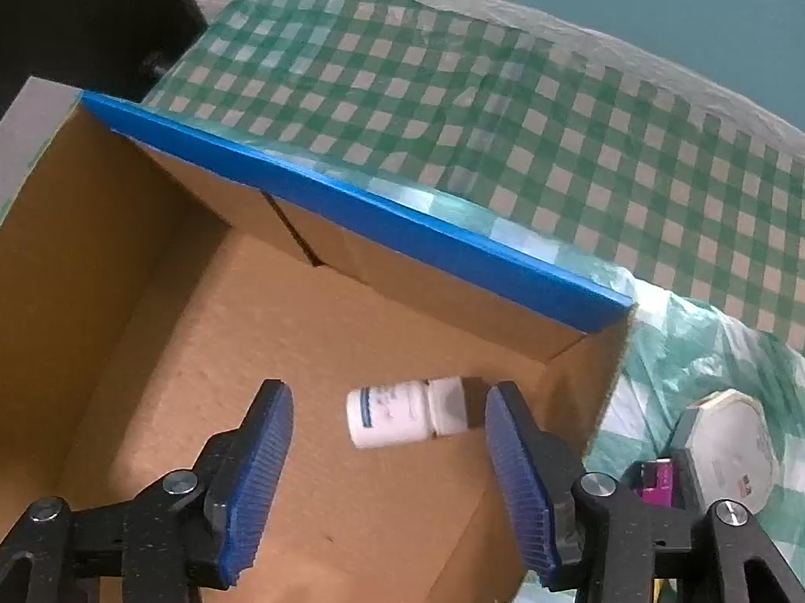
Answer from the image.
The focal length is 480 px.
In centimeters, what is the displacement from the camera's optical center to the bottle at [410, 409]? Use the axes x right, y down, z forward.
(0.9, 5.7, 19.5)
